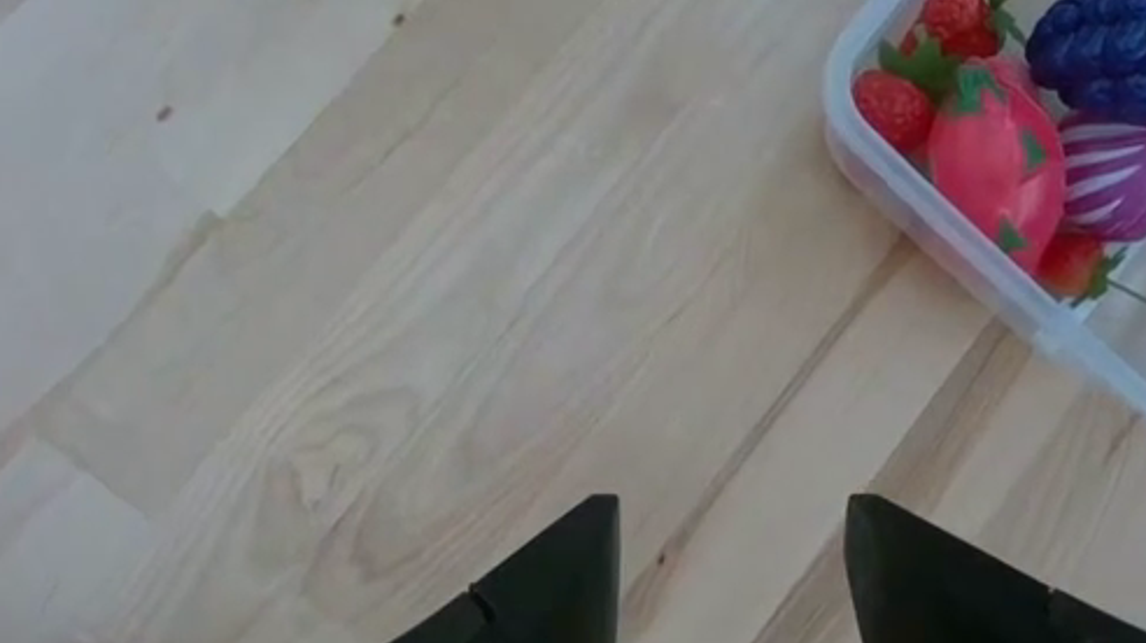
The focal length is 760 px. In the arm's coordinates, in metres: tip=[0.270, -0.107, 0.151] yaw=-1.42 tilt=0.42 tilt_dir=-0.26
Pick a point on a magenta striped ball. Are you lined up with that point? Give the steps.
Magenta striped ball: pixel (1135, 173)
Spot straight below the gripper: (622, 473)
Gap right in the picture ≈ 0.166 m
Gap up in the picture ≈ 0.100 m
Picture right, in the arm's axes = (cos(yaw), sin(yaw)) = (cos(-1.42), sin(-1.42)) = (0.150, -0.989)
Picture up, in the arm's axes = (-sin(yaw), cos(yaw)) = (0.989, 0.150)
Move = gap right × picture right + gap up × picture up = 0.166 × (0.150, -0.989) + 0.100 × (0.989, 0.150) = (0.124, -0.149) m
New position = tip + move = (0.270, -0.107) + (0.124, -0.149) = (0.394, -0.256) m
Length of the move = √(0.124² + (-0.149)²) = 0.194 m
Lined up (within 0.02 m)? 0.194 ≥ 0.02, so no
